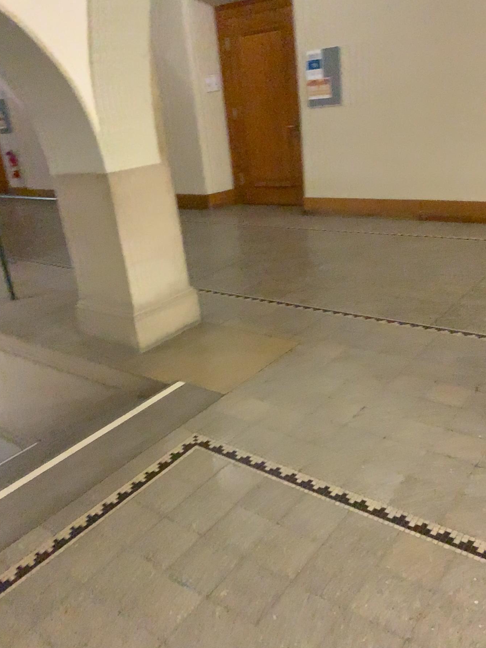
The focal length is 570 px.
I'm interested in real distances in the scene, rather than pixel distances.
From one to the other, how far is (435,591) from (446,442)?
83cm

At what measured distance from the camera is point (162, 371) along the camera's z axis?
3499mm

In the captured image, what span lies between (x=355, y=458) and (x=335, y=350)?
108cm

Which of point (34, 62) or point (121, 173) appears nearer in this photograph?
point (34, 62)

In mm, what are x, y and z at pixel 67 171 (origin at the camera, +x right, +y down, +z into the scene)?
(-1084, -944, 3543)

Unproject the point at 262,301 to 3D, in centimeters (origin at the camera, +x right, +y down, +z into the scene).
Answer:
(15, -18, 443)

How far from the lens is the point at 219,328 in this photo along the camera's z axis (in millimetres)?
4008

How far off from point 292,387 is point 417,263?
2354 millimetres

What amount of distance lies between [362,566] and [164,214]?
2.60 m

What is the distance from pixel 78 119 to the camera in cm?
326

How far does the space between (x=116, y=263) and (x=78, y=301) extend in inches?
25.2

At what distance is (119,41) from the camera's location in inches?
126

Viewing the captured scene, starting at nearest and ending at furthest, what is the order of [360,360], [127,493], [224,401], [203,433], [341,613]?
1. [341,613]
2. [127,493]
3. [203,433]
4. [224,401]
5. [360,360]

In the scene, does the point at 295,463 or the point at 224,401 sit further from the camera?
the point at 224,401

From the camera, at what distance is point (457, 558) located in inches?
75.3

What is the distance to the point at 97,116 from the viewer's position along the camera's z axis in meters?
3.27

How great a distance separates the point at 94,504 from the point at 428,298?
2760 millimetres

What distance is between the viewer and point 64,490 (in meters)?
2.48

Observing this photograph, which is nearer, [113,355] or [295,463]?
[295,463]

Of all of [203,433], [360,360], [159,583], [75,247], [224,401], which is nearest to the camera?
[159,583]

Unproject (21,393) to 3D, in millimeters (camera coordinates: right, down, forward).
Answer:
(-1798, 563, 4666)

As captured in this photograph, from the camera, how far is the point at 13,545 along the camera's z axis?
219cm

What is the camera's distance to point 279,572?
6.39 feet
